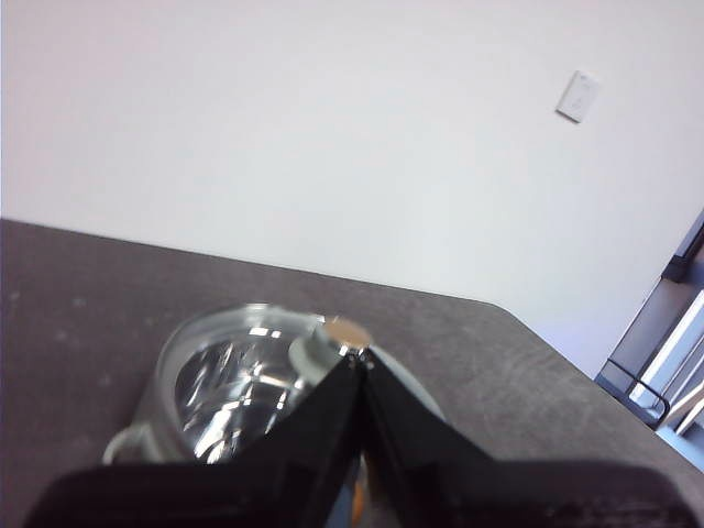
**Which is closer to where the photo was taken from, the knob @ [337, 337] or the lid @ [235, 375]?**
the knob

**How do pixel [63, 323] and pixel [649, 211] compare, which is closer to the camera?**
pixel [63, 323]

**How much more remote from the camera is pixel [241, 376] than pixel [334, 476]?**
343 millimetres

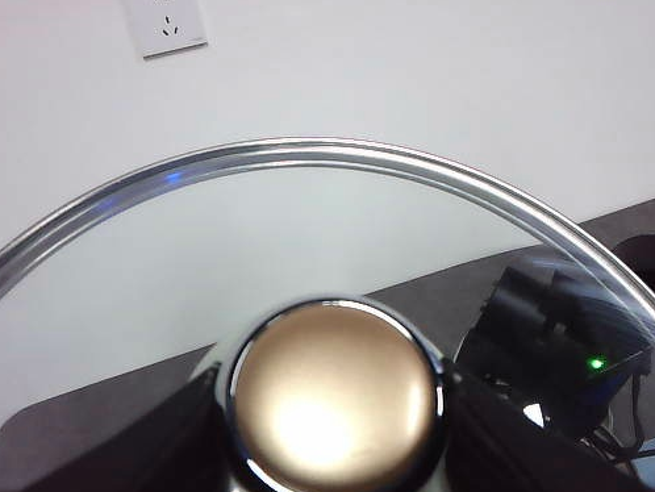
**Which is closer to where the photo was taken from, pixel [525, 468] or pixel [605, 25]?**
pixel [525, 468]

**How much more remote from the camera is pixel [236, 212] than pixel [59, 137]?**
127 millimetres

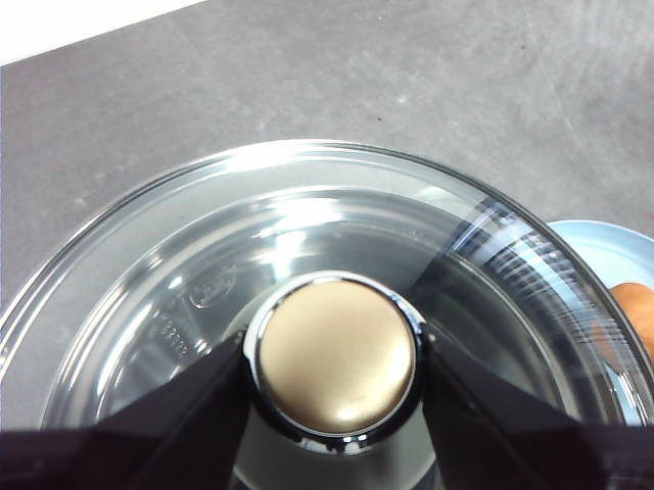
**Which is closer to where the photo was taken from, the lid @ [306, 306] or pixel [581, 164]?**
the lid @ [306, 306]

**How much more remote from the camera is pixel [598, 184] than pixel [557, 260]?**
285 millimetres

